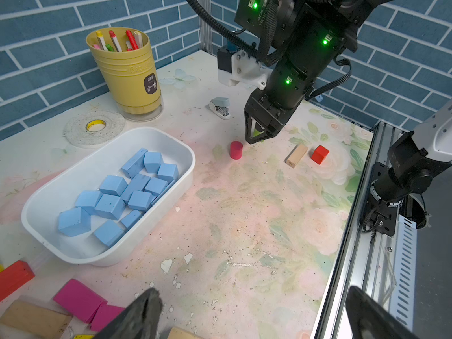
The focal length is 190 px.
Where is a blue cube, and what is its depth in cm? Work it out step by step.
Location: (74, 219)
Opposite edges: (70, 209), (78, 234)
Size in the image = √((78 - 70)² + (234 - 209)²) = 26 px
Real size ≈ 4.0 cm
Distance from the camera = focal length · real size / size in the image = 190 · 4.0 / 26 = 29.2 cm
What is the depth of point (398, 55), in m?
0.524
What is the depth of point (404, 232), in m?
0.419
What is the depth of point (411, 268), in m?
0.376
